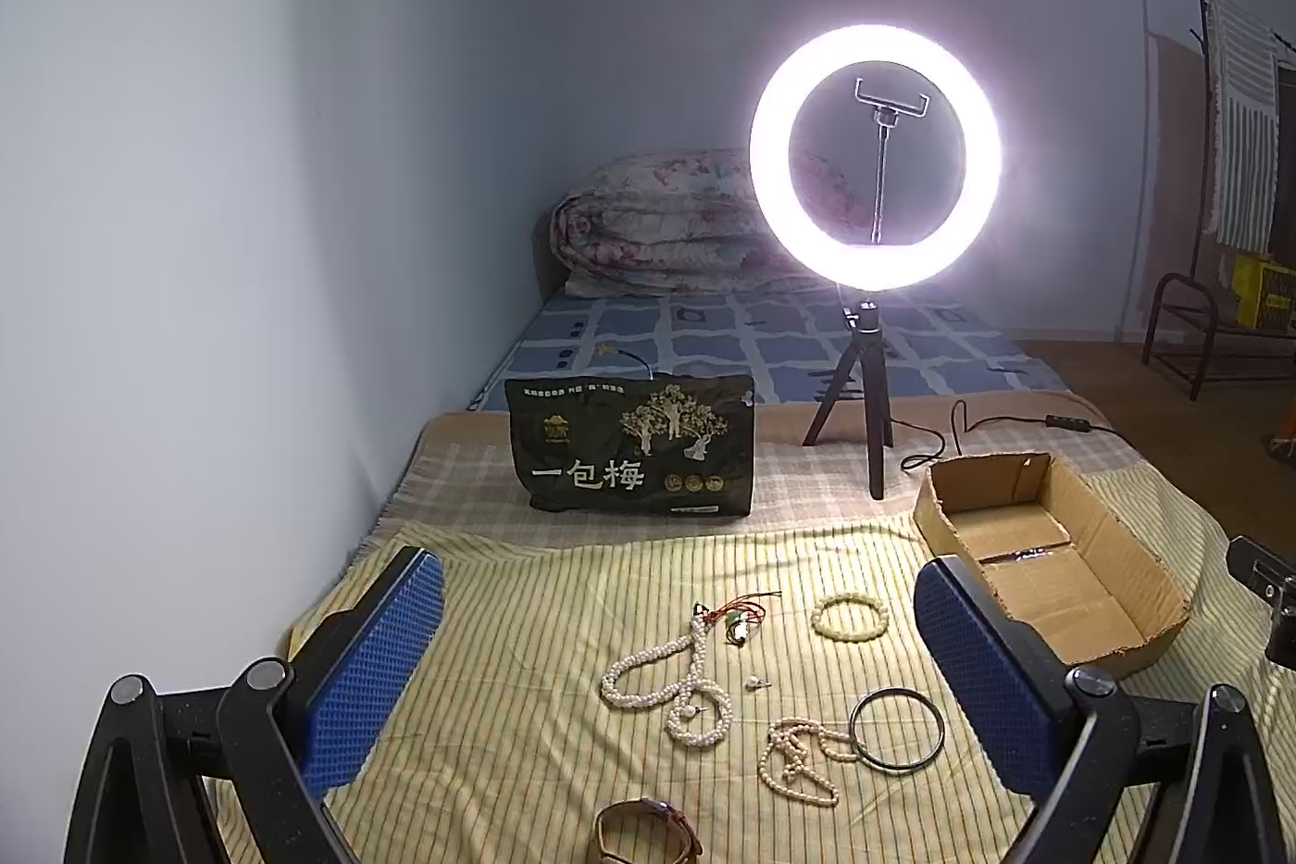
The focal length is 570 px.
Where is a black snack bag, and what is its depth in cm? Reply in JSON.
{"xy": [664, 442], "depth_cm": 54.5}
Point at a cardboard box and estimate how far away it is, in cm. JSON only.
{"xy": [1054, 555], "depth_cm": 45.2}
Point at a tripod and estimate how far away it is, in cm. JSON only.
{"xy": [865, 350], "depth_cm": 57.9}
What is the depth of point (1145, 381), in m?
1.547
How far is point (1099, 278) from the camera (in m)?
1.791
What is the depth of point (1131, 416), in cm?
135.6
